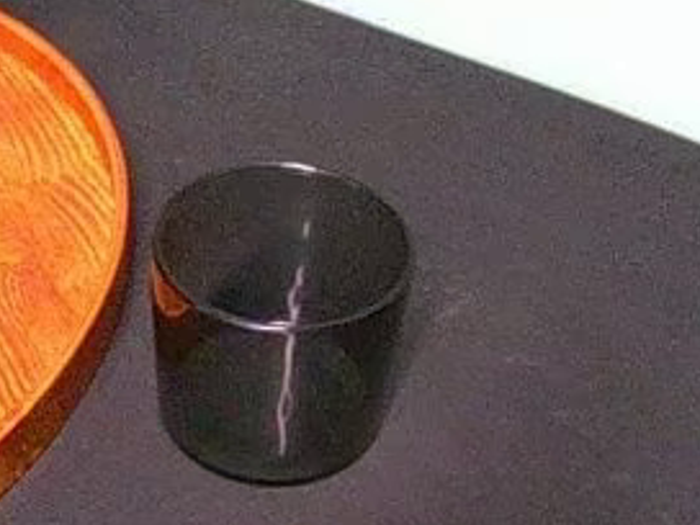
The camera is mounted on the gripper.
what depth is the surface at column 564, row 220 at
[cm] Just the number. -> 36.8
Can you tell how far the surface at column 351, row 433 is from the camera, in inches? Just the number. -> 10.2
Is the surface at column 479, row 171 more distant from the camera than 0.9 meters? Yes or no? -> no
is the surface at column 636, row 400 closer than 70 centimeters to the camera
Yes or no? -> yes
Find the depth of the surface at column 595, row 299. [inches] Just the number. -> 13.2
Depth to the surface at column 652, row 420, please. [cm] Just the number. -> 29.6
